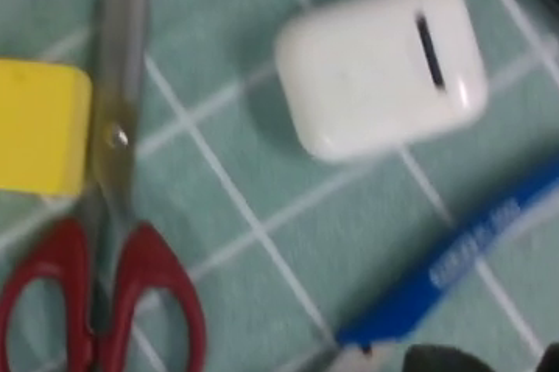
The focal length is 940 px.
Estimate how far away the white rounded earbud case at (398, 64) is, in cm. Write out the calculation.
Real size ≈ 5.1 cm
Endpoints: (287, 102), (476, 39)
Size in pixels = √((476 - 287)² + (102 - 39)²) = 199 px
Distance = focal length · real size / size in pixels = 940 · 5.1 / 199 = 24.1 cm
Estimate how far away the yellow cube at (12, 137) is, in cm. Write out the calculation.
Real size ≈ 3.5 cm
Endpoints: (7, 190), (21, 59)
Size in pixels = √((21 - 7)² + (190 - 59)²) = 132 px
Distance = focal length · real size / size in pixels = 940 · 3.5 / 132 = 24.9 cm
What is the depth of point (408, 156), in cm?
27.9
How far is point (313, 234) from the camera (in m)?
0.28
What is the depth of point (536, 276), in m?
0.27
